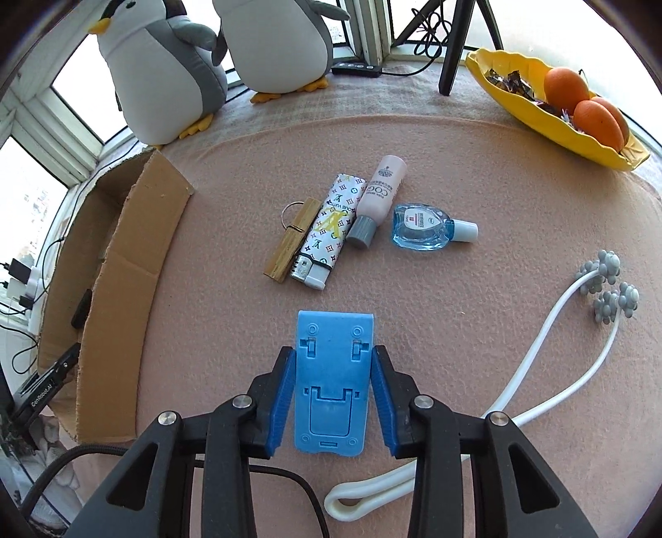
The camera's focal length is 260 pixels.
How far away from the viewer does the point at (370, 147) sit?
Approx. 192 millimeters.

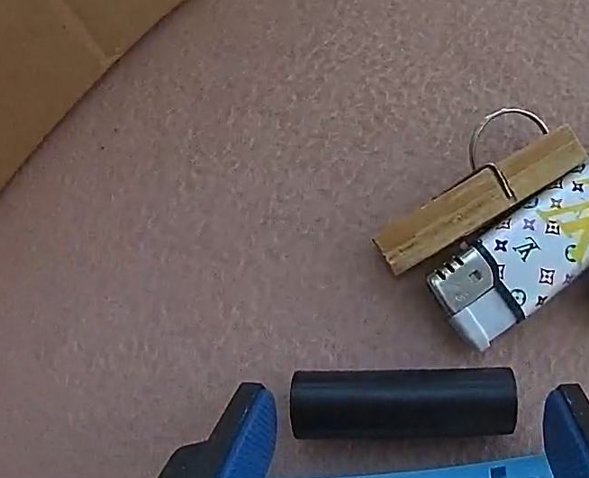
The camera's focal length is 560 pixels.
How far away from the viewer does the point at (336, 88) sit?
Approx. 165 millimeters.

